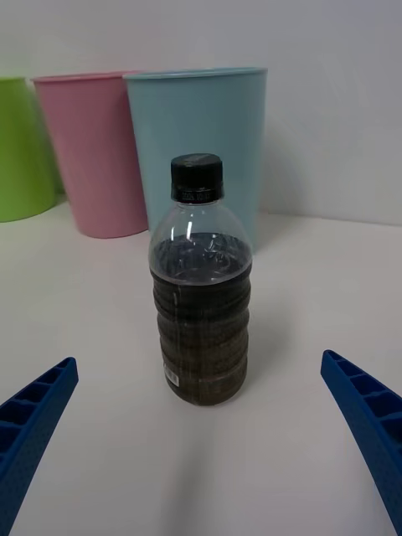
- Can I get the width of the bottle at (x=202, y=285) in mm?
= 62
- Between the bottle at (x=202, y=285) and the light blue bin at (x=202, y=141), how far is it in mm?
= 204
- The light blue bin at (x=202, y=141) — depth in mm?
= 341
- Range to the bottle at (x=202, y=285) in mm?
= 196
